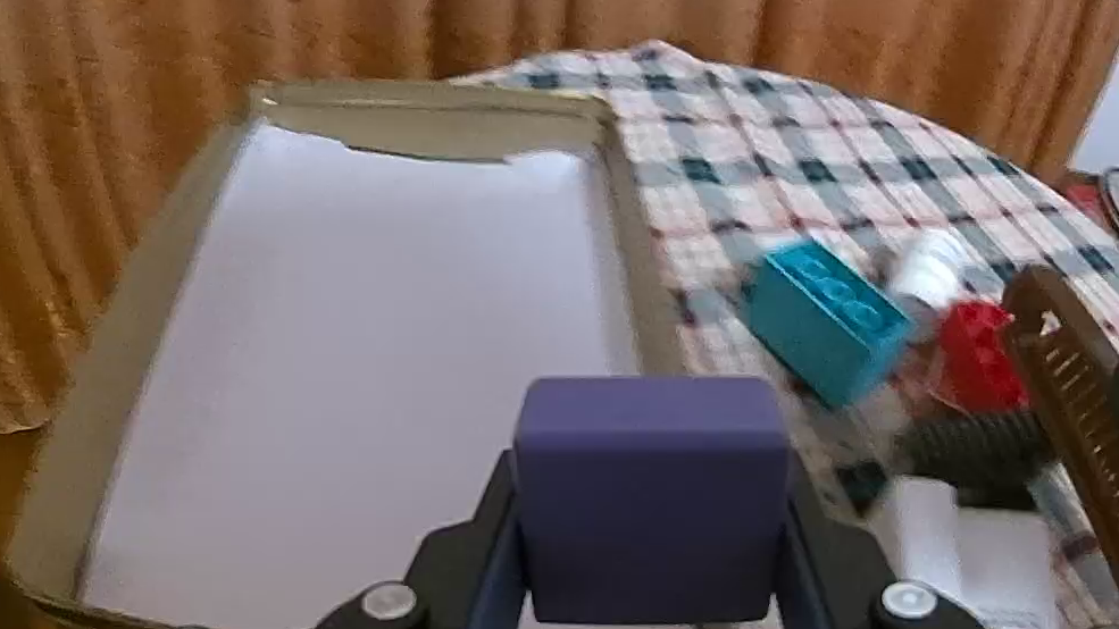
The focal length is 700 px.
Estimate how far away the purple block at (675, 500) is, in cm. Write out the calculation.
Actual size ≈ 3.8 cm
Edge pixels: (516, 500), (785, 500)
Size in pixels = 785 − 516 = 269 px
Depth = focal length × actual size ÷ size in pixels = 700 × 3.8 ÷ 269 = 9.9 cm
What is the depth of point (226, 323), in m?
0.242
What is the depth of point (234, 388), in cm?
22.2
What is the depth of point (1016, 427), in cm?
22.3
